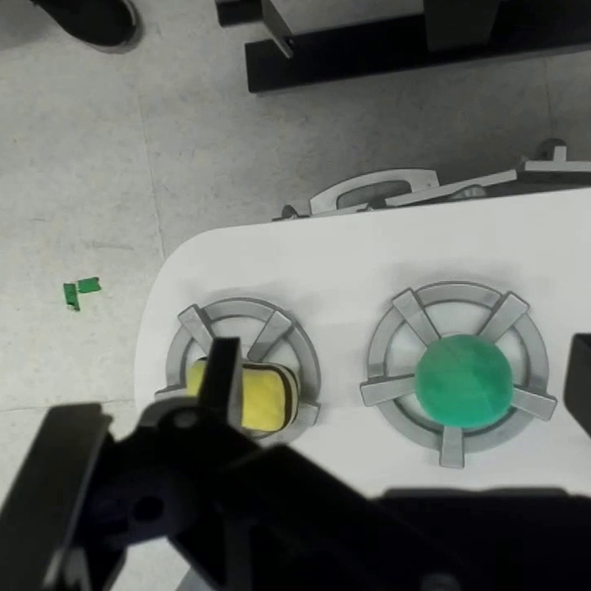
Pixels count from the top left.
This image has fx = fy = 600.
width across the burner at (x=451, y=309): 13.7 centimetres
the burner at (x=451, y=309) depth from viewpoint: 47.4 centimetres
